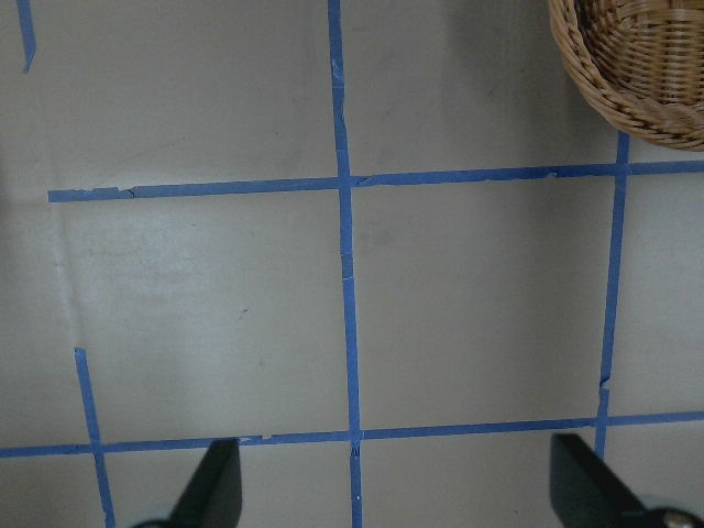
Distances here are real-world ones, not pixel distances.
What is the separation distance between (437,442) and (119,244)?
34.2 cm

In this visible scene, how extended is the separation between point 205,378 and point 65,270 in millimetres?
154

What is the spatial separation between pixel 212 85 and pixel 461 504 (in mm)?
451

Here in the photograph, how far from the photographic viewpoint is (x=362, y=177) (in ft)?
1.411

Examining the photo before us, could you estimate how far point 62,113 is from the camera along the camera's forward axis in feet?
1.356

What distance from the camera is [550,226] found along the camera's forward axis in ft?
1.455

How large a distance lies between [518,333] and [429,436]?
0.129 m

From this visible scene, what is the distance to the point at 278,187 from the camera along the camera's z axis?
43.0 centimetres

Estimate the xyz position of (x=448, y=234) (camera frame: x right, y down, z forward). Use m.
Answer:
(0.081, -0.025, 0.443)

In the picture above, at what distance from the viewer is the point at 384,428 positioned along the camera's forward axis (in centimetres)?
48.5

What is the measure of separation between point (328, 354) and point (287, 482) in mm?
139

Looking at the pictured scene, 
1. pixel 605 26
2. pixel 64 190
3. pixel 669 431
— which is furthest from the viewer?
pixel 669 431

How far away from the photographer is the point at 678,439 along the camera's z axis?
49.6 centimetres

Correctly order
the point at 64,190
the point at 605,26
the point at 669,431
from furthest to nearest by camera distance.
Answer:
the point at 669,431
the point at 64,190
the point at 605,26

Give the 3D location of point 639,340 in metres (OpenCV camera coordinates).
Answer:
(0.263, 0.071, 0.471)

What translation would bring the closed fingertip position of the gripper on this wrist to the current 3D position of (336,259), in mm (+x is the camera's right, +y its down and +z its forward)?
(-28, -62, 286)

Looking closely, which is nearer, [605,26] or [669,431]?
[605,26]

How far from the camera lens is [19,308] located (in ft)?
1.478

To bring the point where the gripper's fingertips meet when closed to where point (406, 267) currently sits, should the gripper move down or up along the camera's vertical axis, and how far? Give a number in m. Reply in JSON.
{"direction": "up", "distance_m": 0.054}

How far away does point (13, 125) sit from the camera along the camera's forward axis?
415mm

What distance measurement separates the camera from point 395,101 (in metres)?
0.417

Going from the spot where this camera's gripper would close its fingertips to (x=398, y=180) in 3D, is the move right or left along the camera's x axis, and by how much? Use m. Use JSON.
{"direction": "right", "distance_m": 0.026}

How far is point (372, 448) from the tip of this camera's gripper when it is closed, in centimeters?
35.0

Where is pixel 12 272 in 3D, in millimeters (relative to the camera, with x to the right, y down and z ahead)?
(-297, 7, 443)

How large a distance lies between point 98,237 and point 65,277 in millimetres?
49

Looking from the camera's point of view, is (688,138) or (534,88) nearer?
(688,138)

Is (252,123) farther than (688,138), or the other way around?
(252,123)
